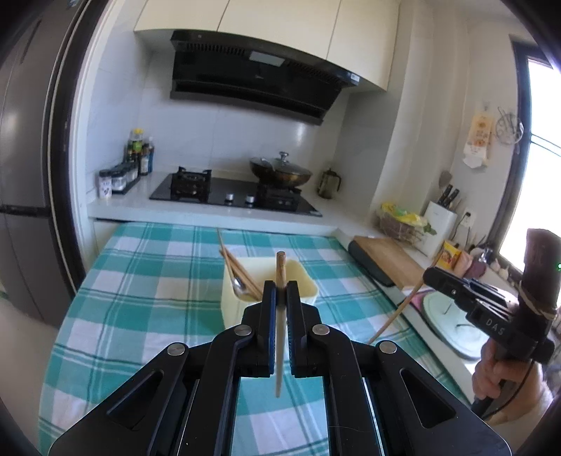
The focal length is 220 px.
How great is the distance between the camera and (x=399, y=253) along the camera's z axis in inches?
29.68

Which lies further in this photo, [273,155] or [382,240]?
[273,155]

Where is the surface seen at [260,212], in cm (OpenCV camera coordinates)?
(-7.1, -7.7, 85.1)

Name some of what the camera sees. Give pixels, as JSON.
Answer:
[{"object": "cream ribbed plastic holder", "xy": [302, 281]}]

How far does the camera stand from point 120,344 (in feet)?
0.911

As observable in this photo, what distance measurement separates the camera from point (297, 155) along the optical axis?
130.0 centimetres

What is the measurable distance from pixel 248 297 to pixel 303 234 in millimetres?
505

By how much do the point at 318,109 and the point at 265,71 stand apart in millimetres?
377

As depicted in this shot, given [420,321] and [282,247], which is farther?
[282,247]

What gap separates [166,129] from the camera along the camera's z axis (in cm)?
100.5

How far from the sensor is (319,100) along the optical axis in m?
1.015

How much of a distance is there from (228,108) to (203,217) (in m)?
0.727

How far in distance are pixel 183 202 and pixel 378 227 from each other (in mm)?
918

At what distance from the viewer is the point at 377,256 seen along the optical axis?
0.682 m

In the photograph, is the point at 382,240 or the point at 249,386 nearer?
the point at 249,386

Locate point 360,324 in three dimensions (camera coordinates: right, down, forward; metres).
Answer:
(0.209, 0.234, 0.485)

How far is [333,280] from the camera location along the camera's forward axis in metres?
0.642

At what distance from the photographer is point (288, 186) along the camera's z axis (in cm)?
98.2
